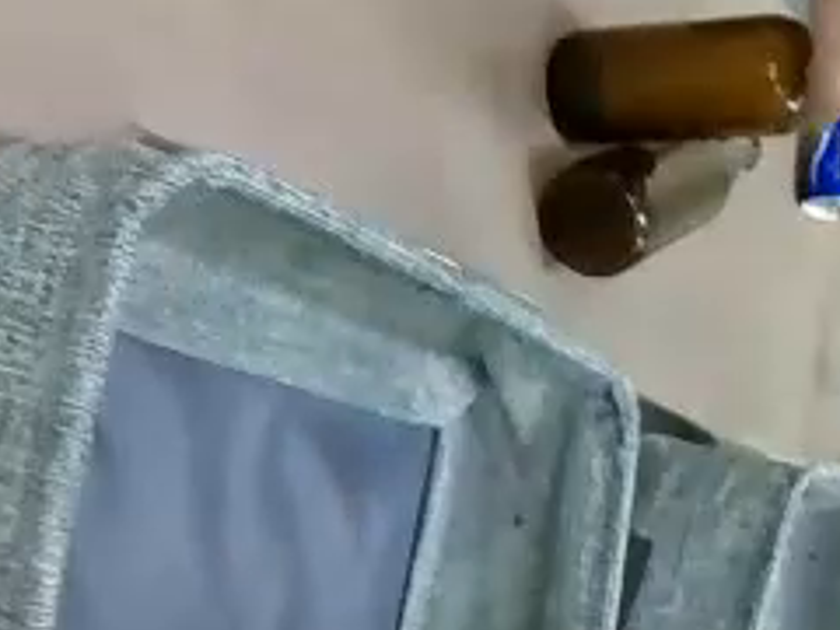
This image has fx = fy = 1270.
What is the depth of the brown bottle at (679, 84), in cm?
56.1
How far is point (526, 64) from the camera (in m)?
0.55
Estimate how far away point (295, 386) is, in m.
0.43
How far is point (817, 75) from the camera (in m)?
0.50
